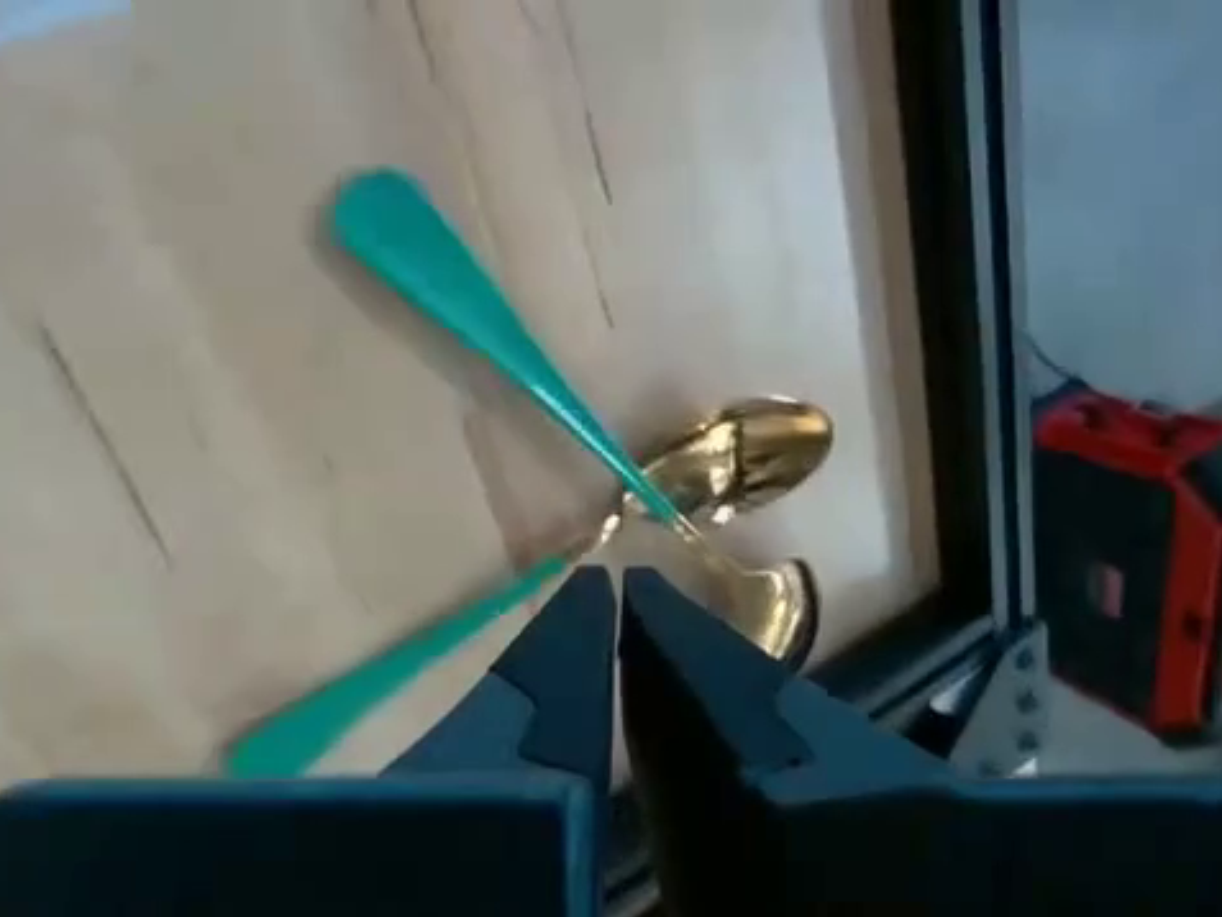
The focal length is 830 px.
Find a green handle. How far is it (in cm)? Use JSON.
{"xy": [390, 226], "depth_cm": 17.2}
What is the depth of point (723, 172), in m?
0.203
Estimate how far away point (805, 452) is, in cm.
22.8
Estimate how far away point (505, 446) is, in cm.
20.2
